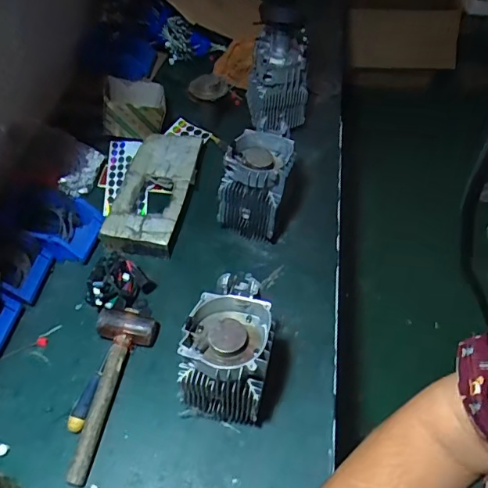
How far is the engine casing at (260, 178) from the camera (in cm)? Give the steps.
Edges: (270, 133), (241, 235)
True size ≈ 21.6 cm
Size in pixels = √((270 - 241)² + (235 - 133)²) = 106 px
Focal length ≈ 450 px
Depth = focal length · true size / size in pixels = 450 · 21.6 / 106 = 91.7 cm
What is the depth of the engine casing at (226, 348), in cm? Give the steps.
Edges: (241, 274), (212, 418)
True size ≈ 22.6 cm
Size in pixels = √((241 - 212)² + (418 - 274)²) = 147 px
Depth = focal length · true size / size in pixels = 450 · 22.6 / 147 = 69.2 cm
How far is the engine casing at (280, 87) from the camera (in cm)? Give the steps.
Edges: (282, 29), (273, 133)
True size ≈ 24.7 cm
Size in pixels = √((282 - 273)² + (133 - 29)²) = 104 px
Depth = focal length · true size / size in pixels = 450 · 24.7 / 104 = 106.9 cm
